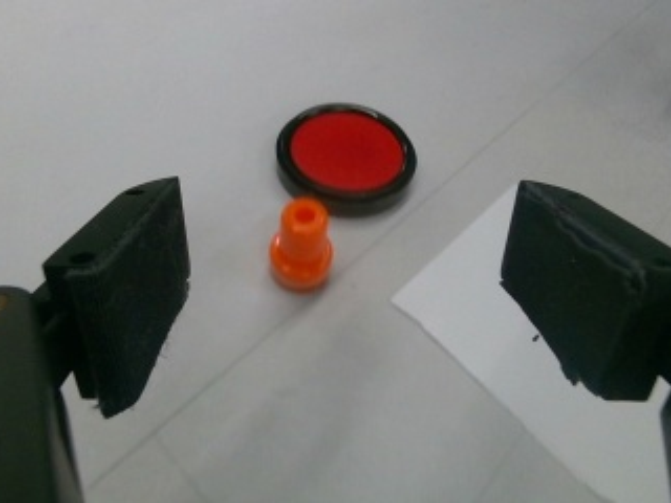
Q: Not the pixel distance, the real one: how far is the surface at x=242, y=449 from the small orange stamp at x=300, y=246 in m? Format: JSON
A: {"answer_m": 0.072}
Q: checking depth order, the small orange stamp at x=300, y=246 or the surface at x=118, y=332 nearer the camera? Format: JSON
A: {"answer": "surface at x=118, y=332"}
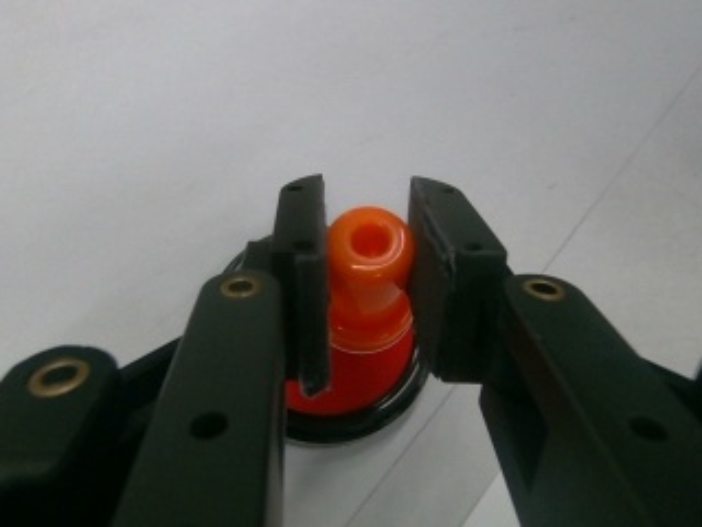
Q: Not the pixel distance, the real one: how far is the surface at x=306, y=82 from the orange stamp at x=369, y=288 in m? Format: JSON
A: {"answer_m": 0.143}
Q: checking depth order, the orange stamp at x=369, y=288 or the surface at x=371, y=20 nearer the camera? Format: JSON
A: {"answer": "orange stamp at x=369, y=288"}
